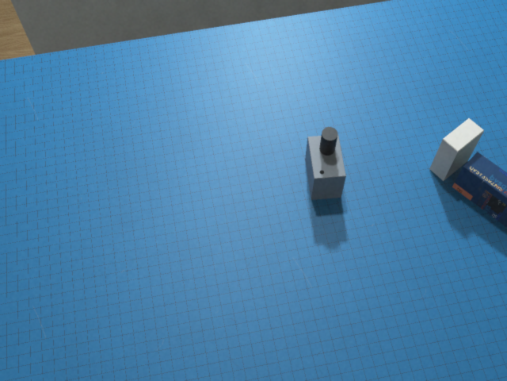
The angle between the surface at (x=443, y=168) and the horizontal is 90 deg.
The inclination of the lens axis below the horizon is 61 deg.
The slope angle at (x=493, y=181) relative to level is 1 deg.
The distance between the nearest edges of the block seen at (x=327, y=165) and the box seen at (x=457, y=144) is 11.9 centimetres.
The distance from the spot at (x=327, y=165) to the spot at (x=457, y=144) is 15.5 centimetres.
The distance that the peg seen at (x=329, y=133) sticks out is 3.2 centimetres.
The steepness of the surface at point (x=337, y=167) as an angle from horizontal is 0 deg.
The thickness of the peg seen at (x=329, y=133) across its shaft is 1.9 centimetres.
